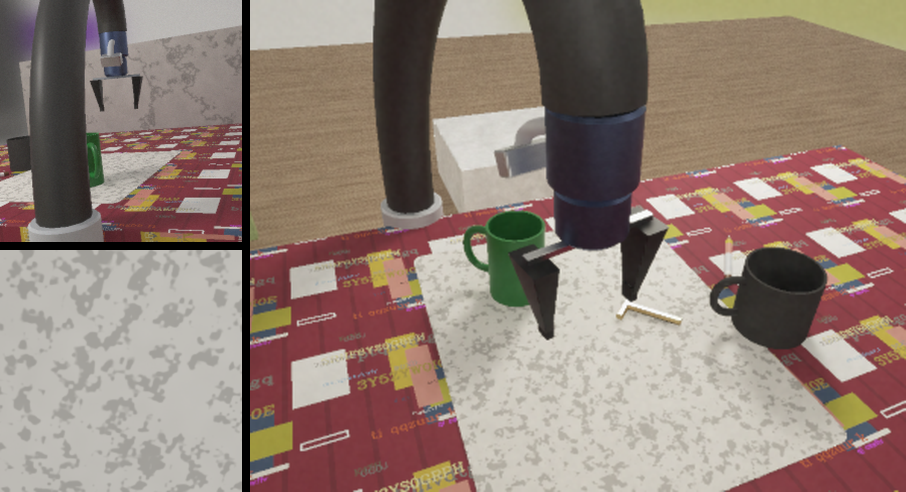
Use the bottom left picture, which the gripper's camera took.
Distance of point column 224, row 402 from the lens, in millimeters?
258
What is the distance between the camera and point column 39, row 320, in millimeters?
228
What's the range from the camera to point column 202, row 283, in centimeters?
23.5
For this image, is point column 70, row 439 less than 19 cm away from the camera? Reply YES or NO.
NO
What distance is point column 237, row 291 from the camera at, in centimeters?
24.0
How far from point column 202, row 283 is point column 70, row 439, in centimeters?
10.9
